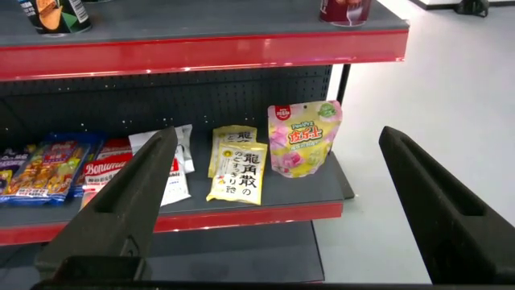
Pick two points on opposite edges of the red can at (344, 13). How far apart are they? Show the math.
Actual size: about 5.9 cm
Endpoints: (320, 13), (368, 13)
Size in the image = 368 - 320 = 48 px
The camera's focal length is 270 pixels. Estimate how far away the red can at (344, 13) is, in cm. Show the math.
Depth = focal length * actual size / size in the image = 270 * 5.9 / 48 = 33.2 cm
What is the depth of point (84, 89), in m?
0.71
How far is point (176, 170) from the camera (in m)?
0.68
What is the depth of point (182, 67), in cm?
33.7
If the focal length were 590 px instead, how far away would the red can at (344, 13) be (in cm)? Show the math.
Depth = focal length * actual size / size in the image = 590 * 5.9 / 48 = 72.5 cm
